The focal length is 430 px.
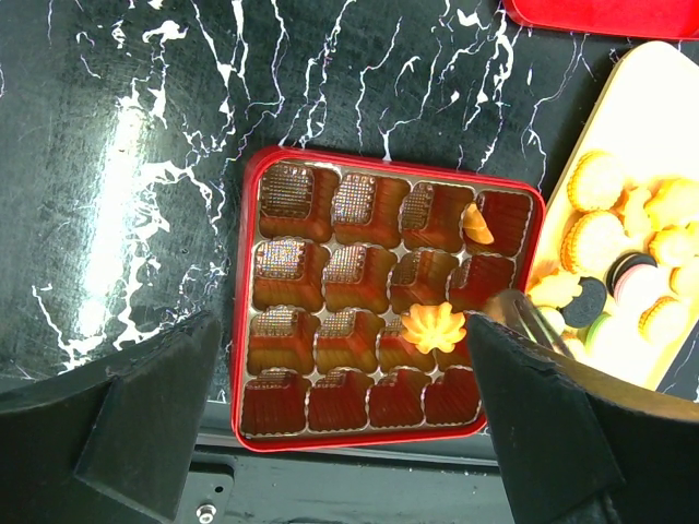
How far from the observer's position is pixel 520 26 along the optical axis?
0.286 meters

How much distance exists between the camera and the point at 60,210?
245 millimetres

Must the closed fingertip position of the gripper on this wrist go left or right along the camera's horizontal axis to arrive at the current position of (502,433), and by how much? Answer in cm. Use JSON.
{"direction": "right", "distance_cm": 4.4}

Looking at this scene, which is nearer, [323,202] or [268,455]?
[323,202]

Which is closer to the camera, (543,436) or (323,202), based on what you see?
(543,436)

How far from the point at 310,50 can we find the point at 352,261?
13.7cm

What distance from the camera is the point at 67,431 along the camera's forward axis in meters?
0.068

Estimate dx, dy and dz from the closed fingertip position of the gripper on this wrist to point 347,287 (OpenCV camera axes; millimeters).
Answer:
(0, -4, 151)

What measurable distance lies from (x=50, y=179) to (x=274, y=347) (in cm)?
16.8

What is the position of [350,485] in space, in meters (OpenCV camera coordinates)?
(-0.001, 0.191, 0.368)

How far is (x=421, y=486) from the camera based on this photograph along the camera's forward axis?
39.1 centimetres

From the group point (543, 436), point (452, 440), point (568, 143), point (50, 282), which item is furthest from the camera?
point (452, 440)

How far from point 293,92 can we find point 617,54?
0.244 m

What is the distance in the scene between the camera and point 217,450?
0.327 meters

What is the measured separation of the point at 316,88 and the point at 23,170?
0.173 meters

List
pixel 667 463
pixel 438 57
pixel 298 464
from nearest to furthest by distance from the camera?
pixel 667 463
pixel 438 57
pixel 298 464

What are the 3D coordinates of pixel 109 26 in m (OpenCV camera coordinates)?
(-0.129, -0.128, 0.225)

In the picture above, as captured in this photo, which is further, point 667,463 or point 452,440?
point 452,440

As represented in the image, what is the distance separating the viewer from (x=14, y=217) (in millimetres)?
240

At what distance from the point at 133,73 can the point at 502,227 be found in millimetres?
247

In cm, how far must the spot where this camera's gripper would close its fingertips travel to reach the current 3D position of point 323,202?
12.7

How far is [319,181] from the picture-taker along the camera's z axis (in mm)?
266

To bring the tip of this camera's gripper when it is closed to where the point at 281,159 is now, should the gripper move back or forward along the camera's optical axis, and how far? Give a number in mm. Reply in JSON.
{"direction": "forward", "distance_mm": 67}

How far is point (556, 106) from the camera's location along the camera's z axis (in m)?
0.311

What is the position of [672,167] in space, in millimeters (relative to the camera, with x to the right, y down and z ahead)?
(270, -83, 354)

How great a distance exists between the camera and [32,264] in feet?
0.820

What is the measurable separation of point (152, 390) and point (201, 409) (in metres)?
0.037
